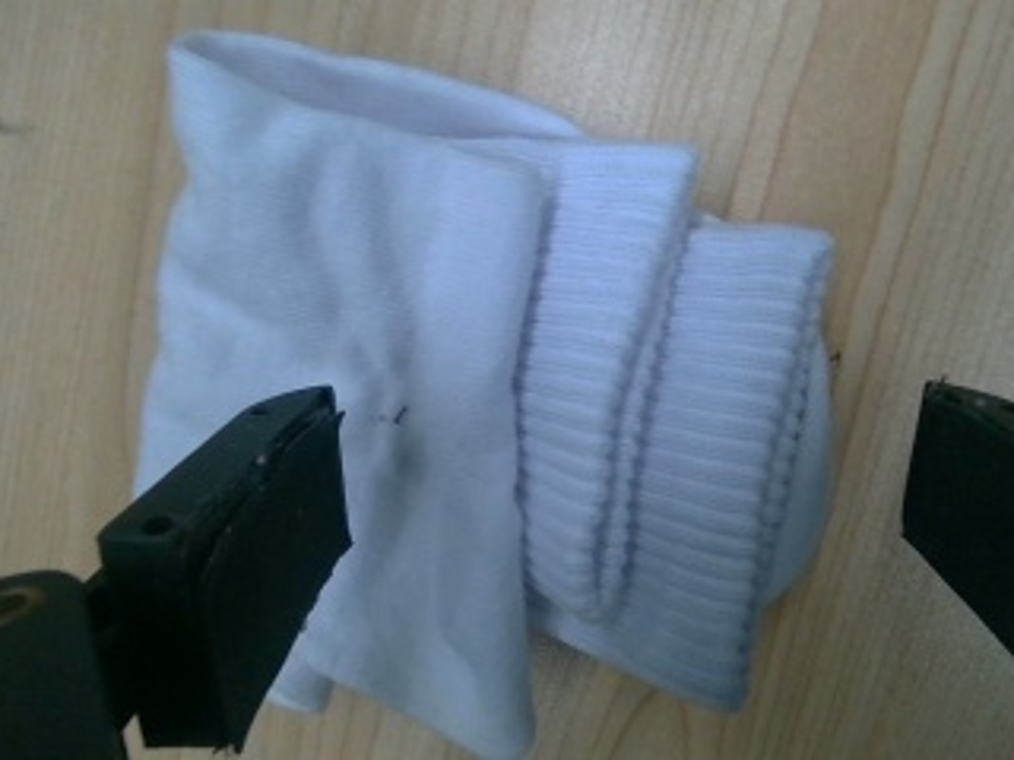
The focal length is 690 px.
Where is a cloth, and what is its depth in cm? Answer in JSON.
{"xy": [454, 261], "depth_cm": 10.0}
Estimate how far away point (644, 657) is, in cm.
10.6
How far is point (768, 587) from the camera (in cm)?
10.3
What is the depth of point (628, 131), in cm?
12.0
